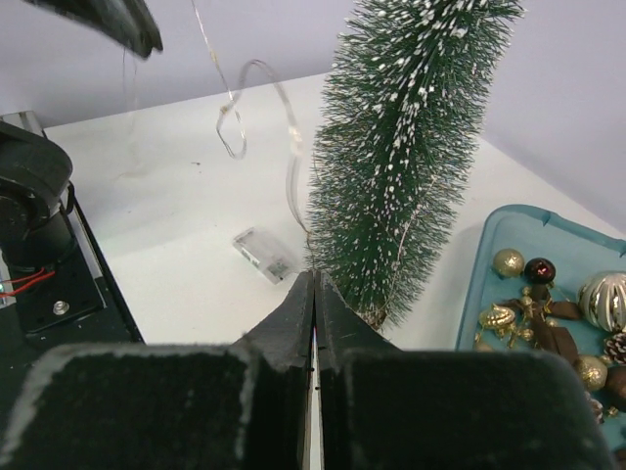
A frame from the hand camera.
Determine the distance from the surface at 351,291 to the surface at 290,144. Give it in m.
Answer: 0.399 meters
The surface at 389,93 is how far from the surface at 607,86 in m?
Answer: 0.616 meters
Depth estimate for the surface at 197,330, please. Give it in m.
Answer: 0.403 meters
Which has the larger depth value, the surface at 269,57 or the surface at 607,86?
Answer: the surface at 269,57
